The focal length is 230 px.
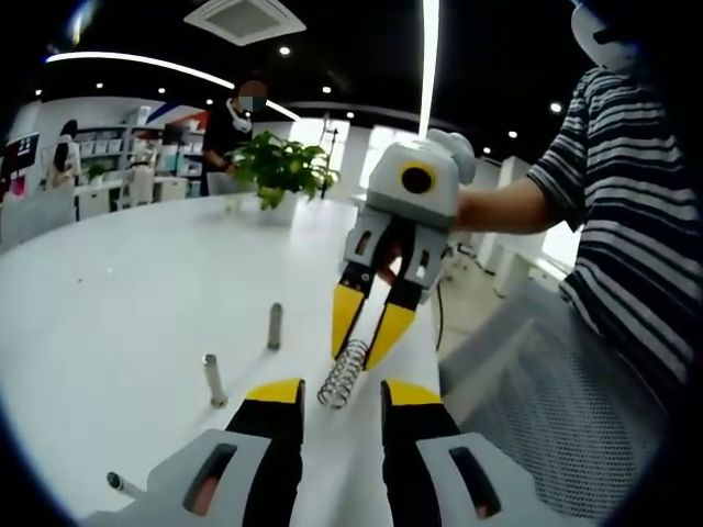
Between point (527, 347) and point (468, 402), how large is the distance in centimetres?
9.8

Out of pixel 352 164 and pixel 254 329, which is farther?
pixel 352 164

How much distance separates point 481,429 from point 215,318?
35.3cm

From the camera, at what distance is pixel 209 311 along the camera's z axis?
0.914 feet

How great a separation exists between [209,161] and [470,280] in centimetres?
386.0

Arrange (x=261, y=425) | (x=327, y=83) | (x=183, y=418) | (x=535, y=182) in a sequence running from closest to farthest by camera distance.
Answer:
1. (x=261, y=425)
2. (x=183, y=418)
3. (x=535, y=182)
4. (x=327, y=83)

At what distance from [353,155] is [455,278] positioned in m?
3.391

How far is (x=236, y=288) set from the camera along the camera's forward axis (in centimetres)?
35.1

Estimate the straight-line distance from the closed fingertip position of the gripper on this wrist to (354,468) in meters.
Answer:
0.100

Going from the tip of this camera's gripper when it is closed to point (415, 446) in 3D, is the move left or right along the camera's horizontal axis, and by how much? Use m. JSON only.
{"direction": "right", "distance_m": 0.018}

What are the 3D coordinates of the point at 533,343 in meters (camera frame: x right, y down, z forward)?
(0.211, 0.080, 0.195)

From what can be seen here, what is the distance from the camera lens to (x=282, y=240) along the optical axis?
630 millimetres

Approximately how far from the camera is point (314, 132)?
15.710ft

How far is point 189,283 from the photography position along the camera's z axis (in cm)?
32.4

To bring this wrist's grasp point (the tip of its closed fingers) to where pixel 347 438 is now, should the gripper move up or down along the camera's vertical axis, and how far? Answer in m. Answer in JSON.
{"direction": "down", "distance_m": 0.086}

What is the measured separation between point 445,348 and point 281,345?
1.763 metres

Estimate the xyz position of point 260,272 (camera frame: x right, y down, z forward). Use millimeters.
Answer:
(-166, 1, 423)

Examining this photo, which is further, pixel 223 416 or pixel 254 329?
pixel 254 329

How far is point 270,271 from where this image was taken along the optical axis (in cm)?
43.6

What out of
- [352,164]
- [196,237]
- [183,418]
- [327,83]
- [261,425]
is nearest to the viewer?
[261,425]

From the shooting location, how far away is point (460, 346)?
27.7cm

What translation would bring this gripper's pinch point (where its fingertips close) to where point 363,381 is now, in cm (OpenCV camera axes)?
(1.3, 6.1, 12.0)

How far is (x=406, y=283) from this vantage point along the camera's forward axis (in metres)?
0.168

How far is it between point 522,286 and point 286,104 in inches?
222.61

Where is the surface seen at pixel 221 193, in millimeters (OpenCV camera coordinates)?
(-771, -479, 1211)

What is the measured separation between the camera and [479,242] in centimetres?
450.8
